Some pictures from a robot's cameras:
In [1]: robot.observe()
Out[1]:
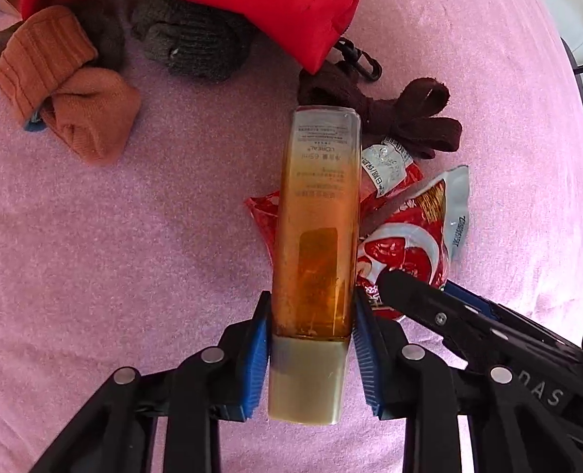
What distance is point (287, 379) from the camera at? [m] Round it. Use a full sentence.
Point (287, 379) is at a depth of 0.10m.
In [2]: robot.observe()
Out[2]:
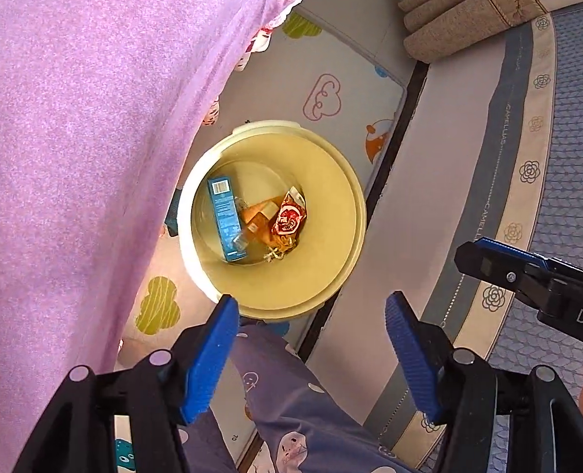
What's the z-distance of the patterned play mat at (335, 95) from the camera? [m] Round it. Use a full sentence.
Measured from the camera, the patterned play mat at (335, 95) is 0.70m away.
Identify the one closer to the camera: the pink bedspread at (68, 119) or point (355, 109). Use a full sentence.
Depth-wise, of the pink bedspread at (68, 119) and point (355, 109), the nearer is the pink bedspread at (68, 119).
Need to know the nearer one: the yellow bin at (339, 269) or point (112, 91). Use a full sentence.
Of the yellow bin at (339, 269) and point (112, 91), the shallower in depth is point (112, 91).
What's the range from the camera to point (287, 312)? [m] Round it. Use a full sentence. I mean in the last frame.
The camera sees point (287, 312) at a depth of 0.45m.
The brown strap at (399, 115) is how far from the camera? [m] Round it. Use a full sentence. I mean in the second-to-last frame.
The range from the camera to the brown strap at (399, 115) is 0.15m.
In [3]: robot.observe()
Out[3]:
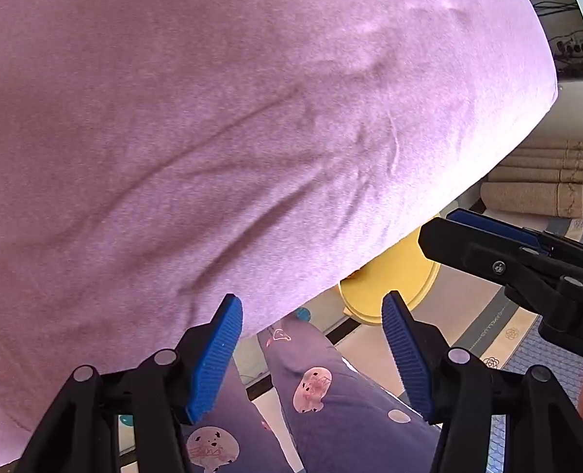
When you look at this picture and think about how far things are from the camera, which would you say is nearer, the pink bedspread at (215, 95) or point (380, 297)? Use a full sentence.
Between the pink bedspread at (215, 95) and point (380, 297), the lens is nearest to the pink bedspread at (215, 95).
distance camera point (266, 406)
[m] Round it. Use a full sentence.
Relative to the camera, point (266, 406) sits at a depth of 0.70m.
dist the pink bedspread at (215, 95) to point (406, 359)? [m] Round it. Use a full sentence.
Taking depth into account, the pink bedspread at (215, 95) and point (406, 359) are 0.17m apart.
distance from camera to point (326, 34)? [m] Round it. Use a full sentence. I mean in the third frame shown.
Relative to the camera, point (326, 34) sits at a depth of 0.17m.
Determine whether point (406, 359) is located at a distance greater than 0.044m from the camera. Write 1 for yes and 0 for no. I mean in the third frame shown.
1
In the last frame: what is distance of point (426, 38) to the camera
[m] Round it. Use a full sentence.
Along the camera's viewing axis, point (426, 38) is 0.20m out.
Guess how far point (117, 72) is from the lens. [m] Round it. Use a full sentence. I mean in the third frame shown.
The camera sees point (117, 72) at a depth of 0.13m.
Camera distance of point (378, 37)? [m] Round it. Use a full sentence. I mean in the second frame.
Point (378, 37) is at a depth of 0.72m.
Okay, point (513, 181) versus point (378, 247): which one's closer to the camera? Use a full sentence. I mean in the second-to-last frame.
For point (513, 181) versus point (378, 247), closer to the camera is point (513, 181).
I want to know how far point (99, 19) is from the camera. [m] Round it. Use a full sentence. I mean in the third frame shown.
Point (99, 19) has a depth from the camera of 0.12m.
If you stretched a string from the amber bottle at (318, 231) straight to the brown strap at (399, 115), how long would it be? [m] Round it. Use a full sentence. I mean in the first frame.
As the crow flies, the amber bottle at (318, 231) to the brown strap at (399, 115) is 0.10m.
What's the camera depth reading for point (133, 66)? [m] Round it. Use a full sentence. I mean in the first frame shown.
Looking through the camera, point (133, 66) is about 0.12m away.
